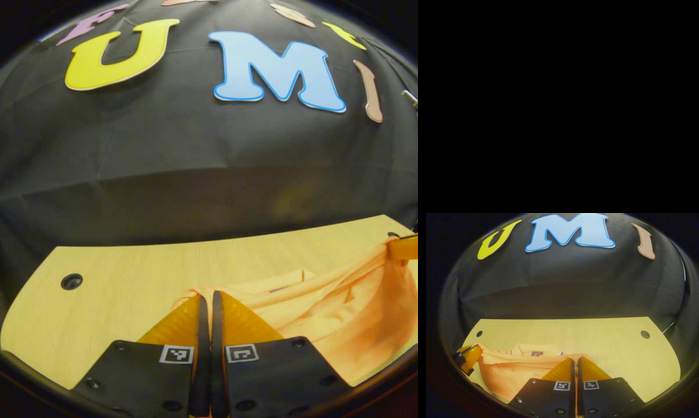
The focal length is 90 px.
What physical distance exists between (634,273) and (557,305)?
391 millimetres

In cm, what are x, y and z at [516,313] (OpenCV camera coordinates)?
(-24.9, -1.1, 44.3)

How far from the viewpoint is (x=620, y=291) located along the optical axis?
330mm

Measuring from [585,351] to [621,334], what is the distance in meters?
0.173

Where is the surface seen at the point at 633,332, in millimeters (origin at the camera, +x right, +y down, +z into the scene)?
(306, 84, 302)

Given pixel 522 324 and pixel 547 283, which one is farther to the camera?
pixel 522 324

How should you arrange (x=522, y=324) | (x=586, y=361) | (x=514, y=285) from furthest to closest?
(x=522, y=324), (x=514, y=285), (x=586, y=361)

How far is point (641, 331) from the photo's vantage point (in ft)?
0.977

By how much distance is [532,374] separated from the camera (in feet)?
0.602

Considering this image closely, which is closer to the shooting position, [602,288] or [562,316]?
[602,288]

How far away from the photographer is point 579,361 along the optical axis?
0.120 meters

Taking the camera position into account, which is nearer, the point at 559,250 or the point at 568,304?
the point at 559,250

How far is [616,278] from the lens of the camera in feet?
0.982

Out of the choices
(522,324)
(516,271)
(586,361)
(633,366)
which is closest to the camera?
(586,361)

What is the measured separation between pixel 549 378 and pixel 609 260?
0.416 meters

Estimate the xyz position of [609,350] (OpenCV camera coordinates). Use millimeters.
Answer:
(154, 135, 257)

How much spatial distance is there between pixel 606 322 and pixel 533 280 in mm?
382

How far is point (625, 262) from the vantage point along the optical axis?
0.246 metres

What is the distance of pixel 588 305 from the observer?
387mm

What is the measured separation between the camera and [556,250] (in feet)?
0.851

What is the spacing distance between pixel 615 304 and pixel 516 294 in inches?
18.21

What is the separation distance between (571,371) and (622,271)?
1.367ft

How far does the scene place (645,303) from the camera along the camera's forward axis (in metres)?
0.337
